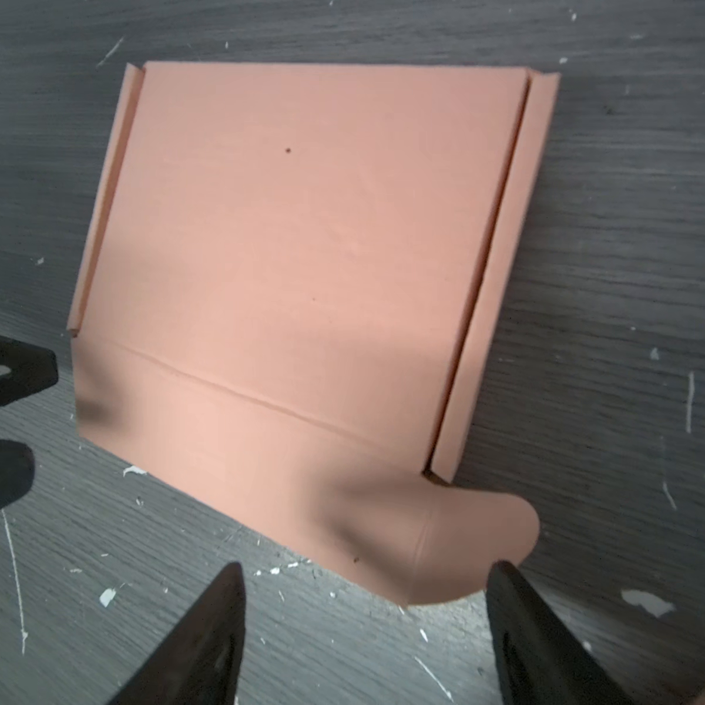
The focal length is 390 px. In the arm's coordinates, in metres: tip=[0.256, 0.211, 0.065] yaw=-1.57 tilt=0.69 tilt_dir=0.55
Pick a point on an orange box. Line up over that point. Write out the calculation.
Orange box: pixel (309, 211)
Spot straight below the gripper: (386, 558)
Error right in the image ≈ -0.021 m
Error up in the image ≈ 0.093 m
Image right, in the arm's axes = (cos(yaw), sin(yaw)) = (cos(-1.57), sin(-1.57)) = (0.001, -1.000)
Image up, in the arm's axes = (-sin(yaw), cos(yaw)) = (1.000, 0.001)
Move = error right × image right + error up × image up = -0.021 × (0.001, -1.000) + 0.093 × (1.000, 0.001) = (0.093, 0.021) m
Target = tip + move = (0.256, 0.211) + (0.093, 0.021) = (0.349, 0.232) m
Length of the move = √(0.093² + 0.021²) = 0.095 m
Lined up to begin with (within 0.02 m)? 0.095 ≥ 0.02, so no
